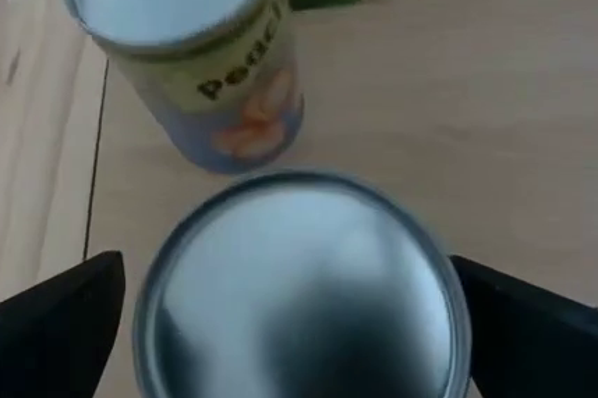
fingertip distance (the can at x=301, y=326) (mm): 18
